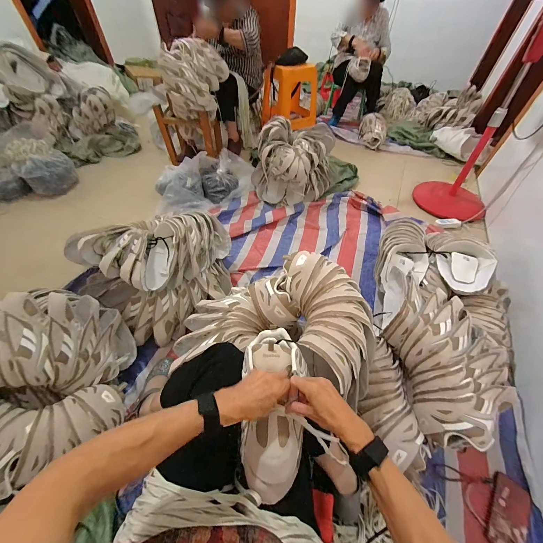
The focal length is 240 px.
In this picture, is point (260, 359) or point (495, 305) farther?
point (495, 305)

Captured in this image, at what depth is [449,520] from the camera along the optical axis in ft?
1.899

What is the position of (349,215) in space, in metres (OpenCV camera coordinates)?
(0.434, -0.313, 1.311)

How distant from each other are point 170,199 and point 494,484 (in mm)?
1560

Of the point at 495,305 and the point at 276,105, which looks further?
the point at 276,105

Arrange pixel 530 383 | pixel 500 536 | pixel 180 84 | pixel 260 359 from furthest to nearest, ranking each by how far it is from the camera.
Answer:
pixel 180 84, pixel 530 383, pixel 500 536, pixel 260 359

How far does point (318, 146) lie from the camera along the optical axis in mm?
1260

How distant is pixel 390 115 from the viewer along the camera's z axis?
6.646 feet

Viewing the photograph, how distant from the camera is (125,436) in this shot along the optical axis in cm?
28.4

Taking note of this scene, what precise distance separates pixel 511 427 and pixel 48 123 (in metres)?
2.636

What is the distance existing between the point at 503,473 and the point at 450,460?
0.119 metres

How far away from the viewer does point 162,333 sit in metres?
0.803

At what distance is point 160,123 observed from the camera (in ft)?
4.483

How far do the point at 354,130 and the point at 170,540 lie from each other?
2.355m

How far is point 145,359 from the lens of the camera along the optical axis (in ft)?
2.723

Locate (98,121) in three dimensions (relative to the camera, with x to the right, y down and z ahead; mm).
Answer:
(-1143, -989, 1556)

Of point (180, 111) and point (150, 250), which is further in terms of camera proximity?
point (180, 111)

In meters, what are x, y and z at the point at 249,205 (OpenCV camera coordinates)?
(-0.130, -0.383, 1.357)

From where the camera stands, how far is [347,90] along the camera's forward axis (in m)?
1.876

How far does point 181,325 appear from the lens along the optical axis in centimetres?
83.1

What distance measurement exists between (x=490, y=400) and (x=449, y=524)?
34.5 centimetres

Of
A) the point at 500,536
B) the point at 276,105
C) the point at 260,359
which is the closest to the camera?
the point at 260,359

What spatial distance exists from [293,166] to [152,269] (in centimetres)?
79.1
